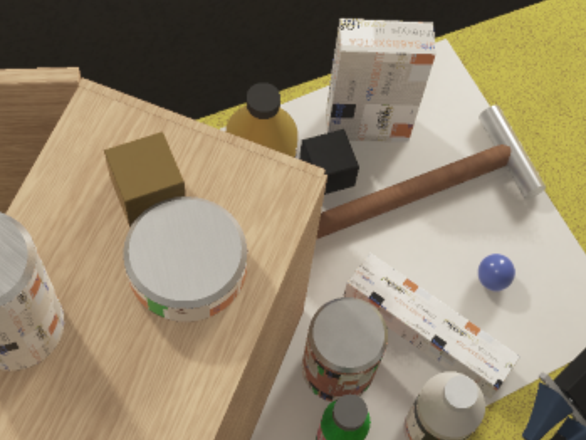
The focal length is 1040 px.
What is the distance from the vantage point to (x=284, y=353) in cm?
103.6

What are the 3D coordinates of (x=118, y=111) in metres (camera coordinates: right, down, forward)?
(-0.133, -0.082, 0.813)

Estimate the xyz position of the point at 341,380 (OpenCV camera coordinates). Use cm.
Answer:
(4.5, 14.9, 96.2)

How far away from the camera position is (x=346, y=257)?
43.47 inches

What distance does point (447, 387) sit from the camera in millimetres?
907

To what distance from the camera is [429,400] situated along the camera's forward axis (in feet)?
3.060

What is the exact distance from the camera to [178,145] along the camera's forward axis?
0.804 metres

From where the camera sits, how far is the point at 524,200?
114.5 cm

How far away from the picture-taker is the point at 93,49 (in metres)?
1.495

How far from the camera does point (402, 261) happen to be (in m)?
1.106

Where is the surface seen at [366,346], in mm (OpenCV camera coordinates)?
(68, 116, 948)

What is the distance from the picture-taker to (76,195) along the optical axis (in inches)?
30.77
